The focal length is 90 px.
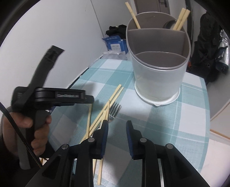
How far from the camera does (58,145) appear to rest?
174 millimetres

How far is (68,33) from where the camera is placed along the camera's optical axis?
25.63 inches

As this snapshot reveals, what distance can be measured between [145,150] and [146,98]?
138 mm

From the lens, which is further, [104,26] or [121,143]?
[104,26]

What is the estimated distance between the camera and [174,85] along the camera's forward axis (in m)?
0.131

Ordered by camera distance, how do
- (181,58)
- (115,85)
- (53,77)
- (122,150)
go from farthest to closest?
(53,77) → (115,85) → (122,150) → (181,58)

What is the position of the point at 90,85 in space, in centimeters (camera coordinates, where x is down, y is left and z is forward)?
(-4.5, 8.7, 27.6)

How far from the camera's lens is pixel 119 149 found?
15.1 centimetres

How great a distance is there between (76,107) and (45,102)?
0.145m

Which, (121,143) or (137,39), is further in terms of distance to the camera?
(121,143)

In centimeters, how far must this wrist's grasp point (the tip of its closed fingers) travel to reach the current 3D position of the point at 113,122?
6.1

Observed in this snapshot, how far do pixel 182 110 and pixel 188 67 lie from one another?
3.143 feet

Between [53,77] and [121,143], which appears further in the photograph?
[53,77]

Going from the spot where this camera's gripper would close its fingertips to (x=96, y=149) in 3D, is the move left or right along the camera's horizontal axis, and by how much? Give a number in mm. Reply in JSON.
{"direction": "left", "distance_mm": 20}

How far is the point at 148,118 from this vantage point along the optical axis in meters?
0.174

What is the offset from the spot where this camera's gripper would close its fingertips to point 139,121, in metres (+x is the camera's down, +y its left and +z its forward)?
(0.009, -0.043, 0.047)

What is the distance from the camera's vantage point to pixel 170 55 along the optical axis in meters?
0.107

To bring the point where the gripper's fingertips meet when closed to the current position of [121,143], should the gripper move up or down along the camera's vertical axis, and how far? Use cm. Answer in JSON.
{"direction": "down", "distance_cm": 4.9}

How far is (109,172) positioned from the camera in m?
0.125

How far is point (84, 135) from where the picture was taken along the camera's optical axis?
18.0 centimetres

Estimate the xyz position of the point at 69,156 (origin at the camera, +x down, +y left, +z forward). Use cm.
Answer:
(4.9, 4.1, 5.7)

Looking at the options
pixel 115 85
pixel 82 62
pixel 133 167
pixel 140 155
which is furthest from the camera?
pixel 82 62

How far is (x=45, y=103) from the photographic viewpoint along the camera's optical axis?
0.340ft

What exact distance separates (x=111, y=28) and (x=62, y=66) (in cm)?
91.2

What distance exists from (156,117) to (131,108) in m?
0.061

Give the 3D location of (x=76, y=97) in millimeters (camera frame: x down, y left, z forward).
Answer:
(-4, 68, 136)

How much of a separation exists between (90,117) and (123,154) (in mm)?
115
